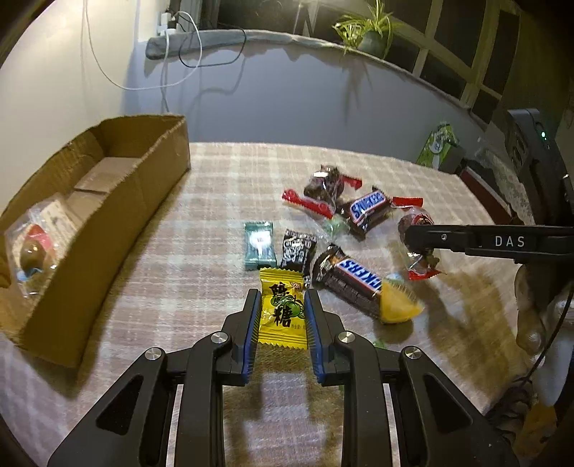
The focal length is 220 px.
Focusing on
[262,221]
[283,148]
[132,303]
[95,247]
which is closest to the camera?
[95,247]

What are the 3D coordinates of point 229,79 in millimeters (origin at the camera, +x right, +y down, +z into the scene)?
(-160, -478, 522)

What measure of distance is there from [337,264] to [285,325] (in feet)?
0.241

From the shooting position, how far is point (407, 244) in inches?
6.70

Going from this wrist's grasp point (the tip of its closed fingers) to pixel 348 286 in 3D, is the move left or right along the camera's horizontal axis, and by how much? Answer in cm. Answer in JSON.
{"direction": "right", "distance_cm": 4.9}

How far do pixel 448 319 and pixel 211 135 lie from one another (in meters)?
0.767

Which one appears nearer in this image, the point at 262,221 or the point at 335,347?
the point at 335,347

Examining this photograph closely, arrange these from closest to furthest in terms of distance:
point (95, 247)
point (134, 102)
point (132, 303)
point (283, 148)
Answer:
point (95, 247) → point (132, 303) → point (283, 148) → point (134, 102)

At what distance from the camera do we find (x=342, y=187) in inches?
8.96

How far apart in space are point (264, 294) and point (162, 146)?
15.4 centimetres

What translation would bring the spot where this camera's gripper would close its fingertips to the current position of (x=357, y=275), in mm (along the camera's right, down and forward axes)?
(56, -7, 27)

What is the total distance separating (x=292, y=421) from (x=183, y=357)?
0.084 m

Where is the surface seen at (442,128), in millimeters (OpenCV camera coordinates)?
(675, -464, 660)

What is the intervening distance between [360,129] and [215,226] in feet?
2.428

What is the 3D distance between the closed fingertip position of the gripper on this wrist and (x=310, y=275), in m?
0.048

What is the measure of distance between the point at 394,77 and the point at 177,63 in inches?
28.09

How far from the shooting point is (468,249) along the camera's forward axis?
105 millimetres

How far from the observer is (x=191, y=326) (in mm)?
130

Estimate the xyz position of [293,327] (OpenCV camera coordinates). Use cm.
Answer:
(0.6, 4.6, 10.8)

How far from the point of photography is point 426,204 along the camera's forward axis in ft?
0.911

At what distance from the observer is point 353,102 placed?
0.630 metres

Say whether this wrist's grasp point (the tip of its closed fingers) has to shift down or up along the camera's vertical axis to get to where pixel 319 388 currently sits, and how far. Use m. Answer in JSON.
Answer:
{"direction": "down", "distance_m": 0.060}

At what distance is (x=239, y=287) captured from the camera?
0.157 meters

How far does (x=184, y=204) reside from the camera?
202 mm

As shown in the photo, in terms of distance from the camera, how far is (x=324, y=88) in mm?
585

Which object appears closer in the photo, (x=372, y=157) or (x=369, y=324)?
(x=369, y=324)

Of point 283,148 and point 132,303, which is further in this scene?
point 283,148
